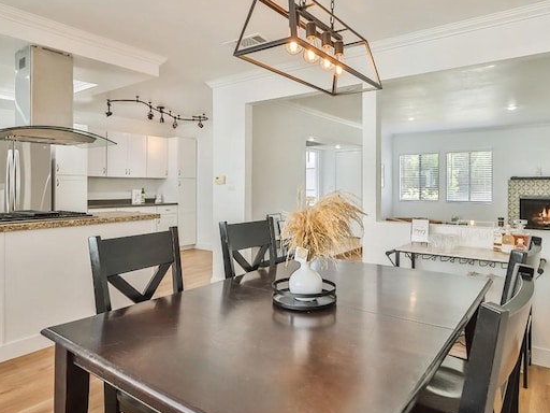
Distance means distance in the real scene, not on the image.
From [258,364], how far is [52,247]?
8.04ft

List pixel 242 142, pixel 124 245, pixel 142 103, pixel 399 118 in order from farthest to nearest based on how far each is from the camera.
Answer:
pixel 399 118 > pixel 142 103 > pixel 242 142 > pixel 124 245

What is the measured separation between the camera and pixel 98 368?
1.04 meters

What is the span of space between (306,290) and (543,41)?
2547 mm

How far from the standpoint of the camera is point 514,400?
5.19 feet

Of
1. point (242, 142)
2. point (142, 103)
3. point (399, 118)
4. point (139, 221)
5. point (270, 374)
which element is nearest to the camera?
point (270, 374)

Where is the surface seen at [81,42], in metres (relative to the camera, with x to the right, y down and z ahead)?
(-1.64, -1.39, 3.17)

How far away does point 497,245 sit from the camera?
9.43 feet

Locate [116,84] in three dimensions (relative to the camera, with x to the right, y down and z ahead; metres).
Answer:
(-1.73, -1.33, 4.09)

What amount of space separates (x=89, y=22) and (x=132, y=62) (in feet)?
2.07

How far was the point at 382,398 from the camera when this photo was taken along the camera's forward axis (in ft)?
2.78

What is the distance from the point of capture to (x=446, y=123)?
7354 millimetres

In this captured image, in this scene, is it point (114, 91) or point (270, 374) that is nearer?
point (270, 374)

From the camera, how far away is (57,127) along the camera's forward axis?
3.04m

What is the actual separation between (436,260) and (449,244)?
27cm

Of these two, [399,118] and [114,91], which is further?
[399,118]

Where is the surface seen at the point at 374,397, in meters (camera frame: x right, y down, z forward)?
(0.22, 0.43, 0.85)

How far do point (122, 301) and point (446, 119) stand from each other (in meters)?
6.30

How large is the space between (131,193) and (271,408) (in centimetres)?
689

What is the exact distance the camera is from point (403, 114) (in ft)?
21.1

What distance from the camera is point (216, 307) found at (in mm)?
1487

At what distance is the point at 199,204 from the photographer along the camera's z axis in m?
7.49

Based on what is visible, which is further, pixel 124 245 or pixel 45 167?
pixel 45 167
